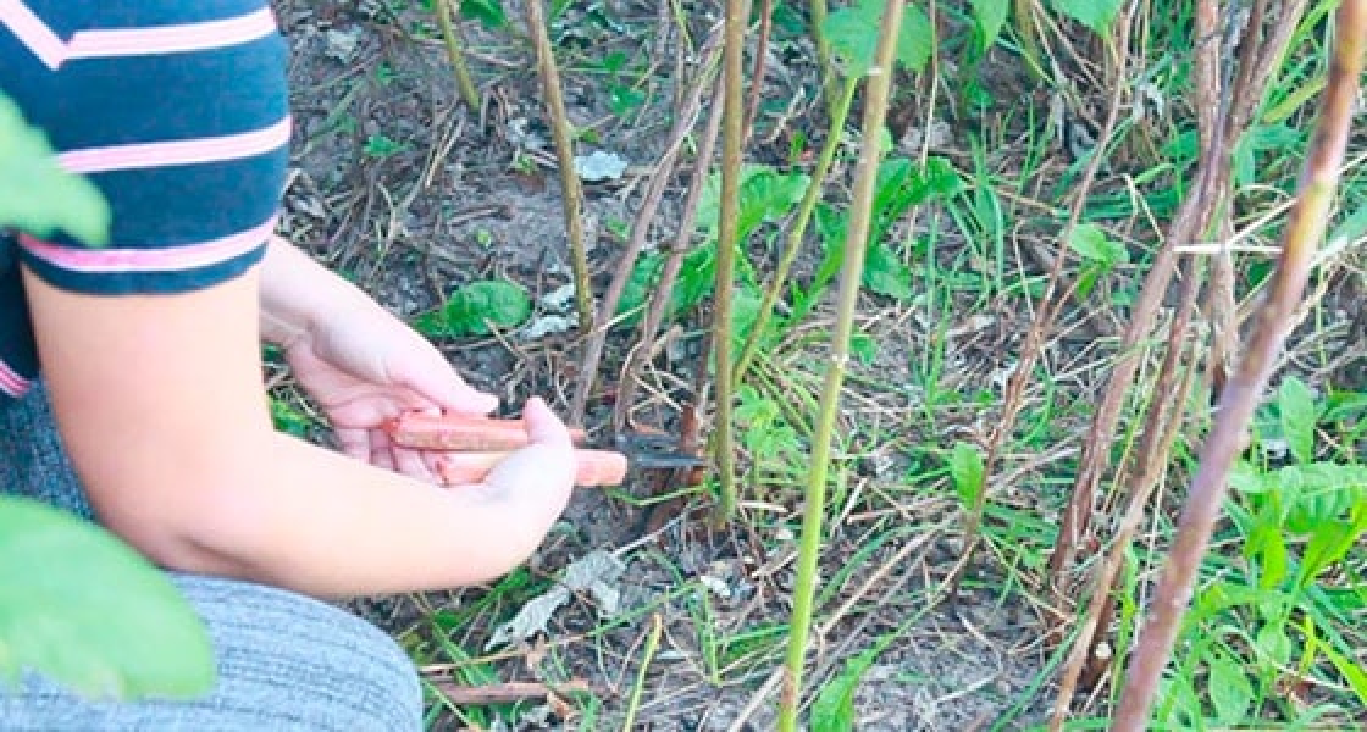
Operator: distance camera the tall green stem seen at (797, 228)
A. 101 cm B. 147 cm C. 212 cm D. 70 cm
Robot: C
